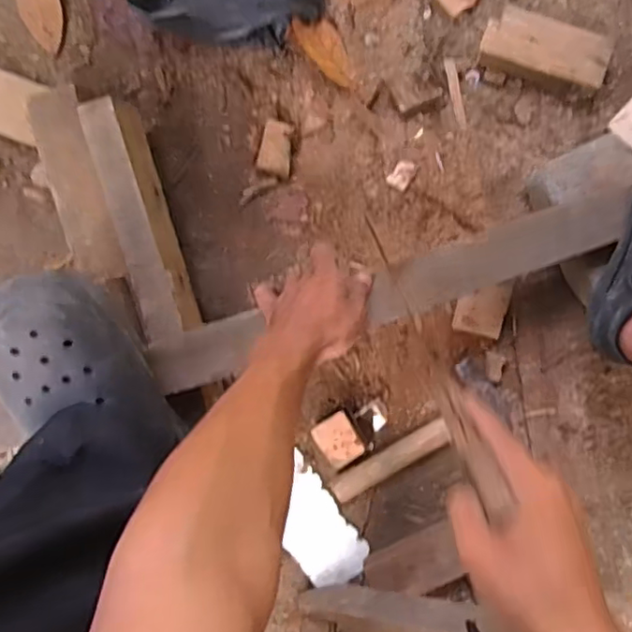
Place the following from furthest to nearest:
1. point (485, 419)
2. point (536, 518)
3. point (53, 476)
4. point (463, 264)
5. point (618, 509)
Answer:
point (618, 509), point (463, 264), point (53, 476), point (485, 419), point (536, 518)

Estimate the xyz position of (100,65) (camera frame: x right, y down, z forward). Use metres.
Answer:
(-0.229, -0.272, 0.707)

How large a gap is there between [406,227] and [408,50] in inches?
8.27

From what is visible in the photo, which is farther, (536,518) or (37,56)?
(37,56)

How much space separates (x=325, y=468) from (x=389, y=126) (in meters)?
0.408

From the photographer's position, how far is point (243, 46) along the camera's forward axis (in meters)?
0.713

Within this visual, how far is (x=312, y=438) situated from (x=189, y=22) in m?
0.466

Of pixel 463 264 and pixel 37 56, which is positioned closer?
pixel 463 264

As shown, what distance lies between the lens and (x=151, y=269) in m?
0.639

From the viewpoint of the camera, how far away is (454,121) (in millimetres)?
710

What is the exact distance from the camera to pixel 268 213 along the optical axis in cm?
71.0

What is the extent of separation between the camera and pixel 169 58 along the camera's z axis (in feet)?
2.340

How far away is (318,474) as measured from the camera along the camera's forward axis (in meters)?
0.709

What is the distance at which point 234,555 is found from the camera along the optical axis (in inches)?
10.90

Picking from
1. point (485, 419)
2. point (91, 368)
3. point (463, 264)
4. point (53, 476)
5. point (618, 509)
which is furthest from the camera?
point (618, 509)

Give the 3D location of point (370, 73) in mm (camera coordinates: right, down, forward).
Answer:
(68, -282, 717)

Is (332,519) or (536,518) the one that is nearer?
(536,518)

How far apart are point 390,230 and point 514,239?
0.156 m

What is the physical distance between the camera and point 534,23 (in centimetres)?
66.3

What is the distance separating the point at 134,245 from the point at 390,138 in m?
0.311

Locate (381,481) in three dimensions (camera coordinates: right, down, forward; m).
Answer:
(0.078, 0.191, 0.679)

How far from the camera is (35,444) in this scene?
484mm

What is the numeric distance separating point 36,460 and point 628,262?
0.531 metres
